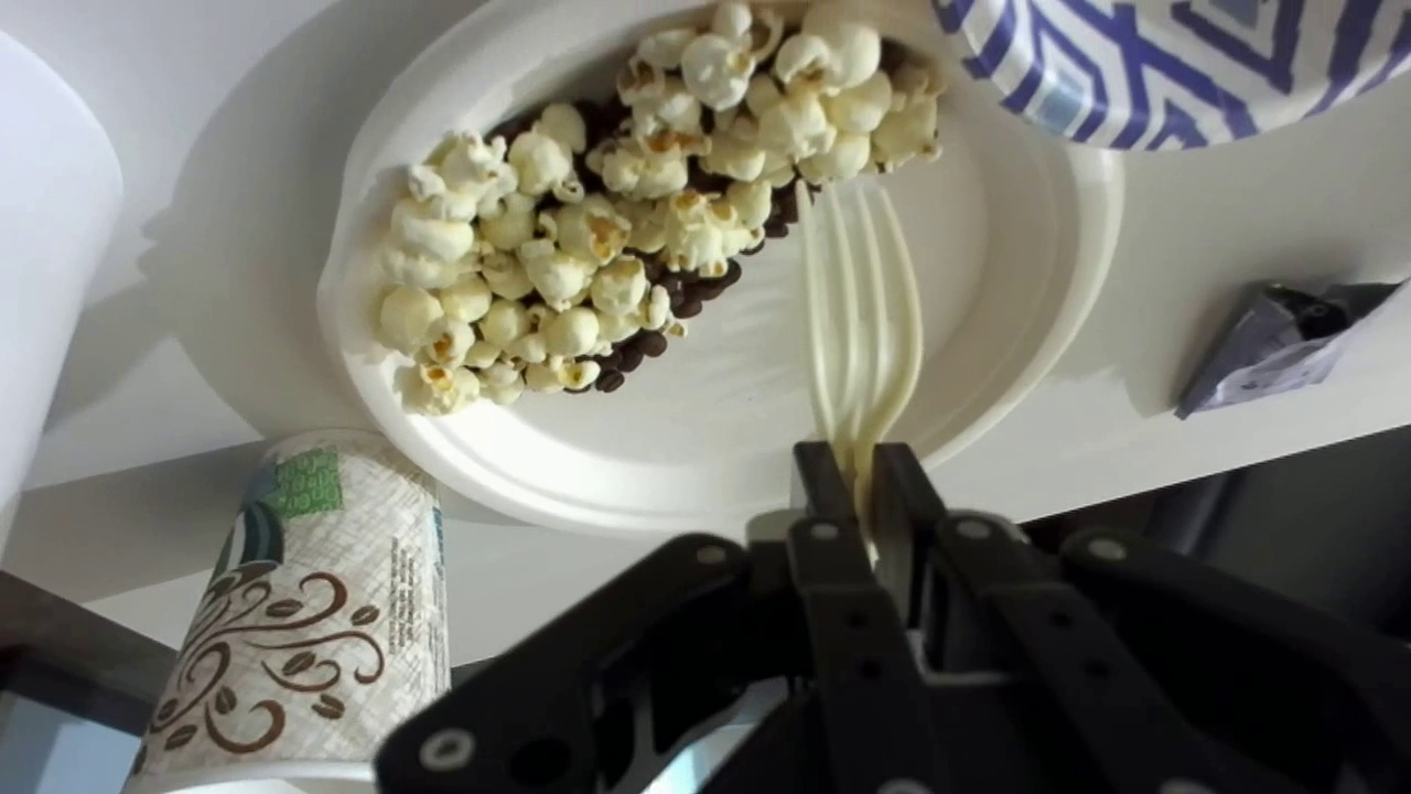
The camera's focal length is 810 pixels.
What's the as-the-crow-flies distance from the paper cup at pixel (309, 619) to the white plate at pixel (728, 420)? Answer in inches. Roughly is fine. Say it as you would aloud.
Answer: Six inches
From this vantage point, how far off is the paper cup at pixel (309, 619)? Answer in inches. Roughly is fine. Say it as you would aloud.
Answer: Nine inches
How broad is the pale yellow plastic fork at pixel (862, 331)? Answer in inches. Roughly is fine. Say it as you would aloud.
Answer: One inch
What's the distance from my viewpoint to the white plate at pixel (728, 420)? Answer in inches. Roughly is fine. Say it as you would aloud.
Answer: Twelve inches
